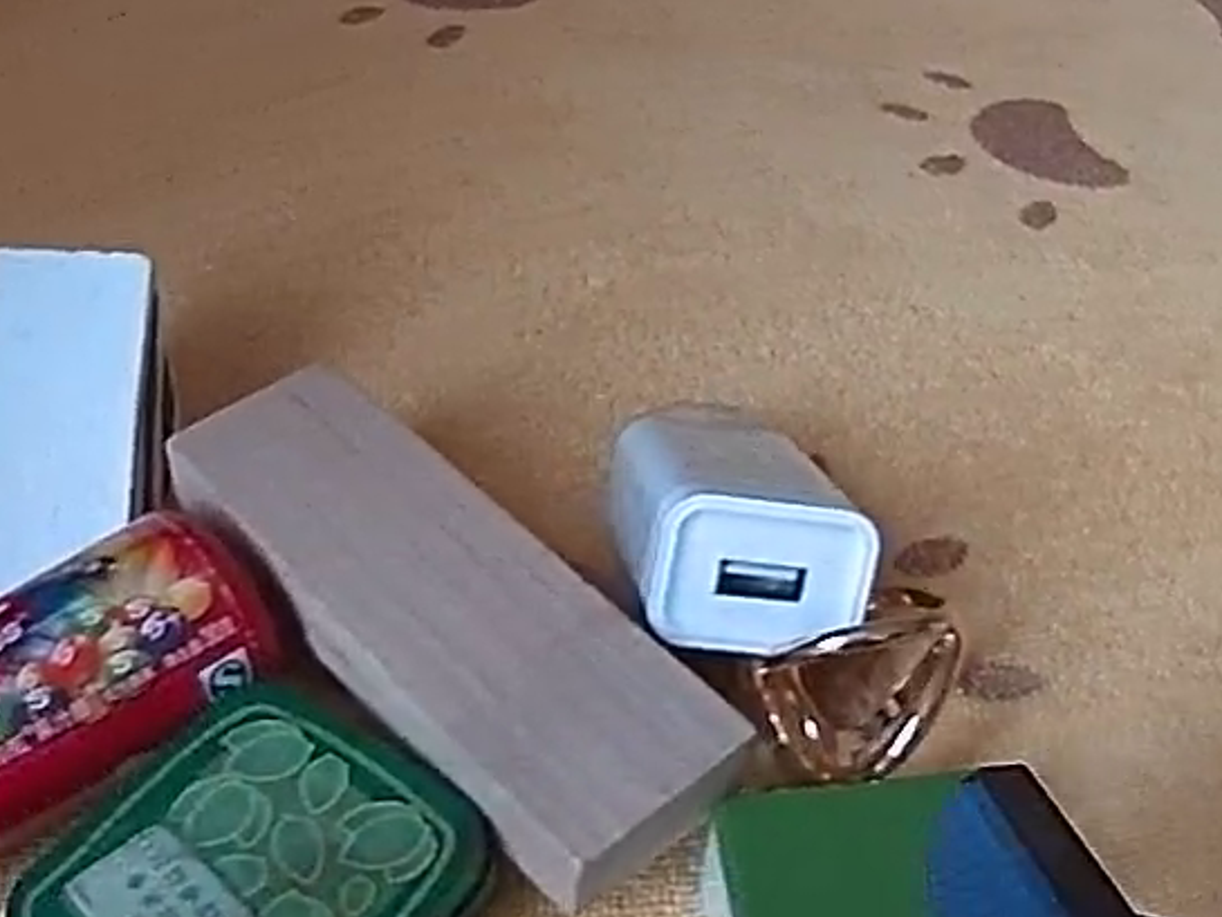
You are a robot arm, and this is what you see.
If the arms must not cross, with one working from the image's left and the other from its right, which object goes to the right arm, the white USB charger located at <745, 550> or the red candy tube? The white USB charger.
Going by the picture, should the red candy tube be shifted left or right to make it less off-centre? Right.
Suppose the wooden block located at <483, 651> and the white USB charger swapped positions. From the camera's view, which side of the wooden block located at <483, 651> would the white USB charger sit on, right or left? Left.
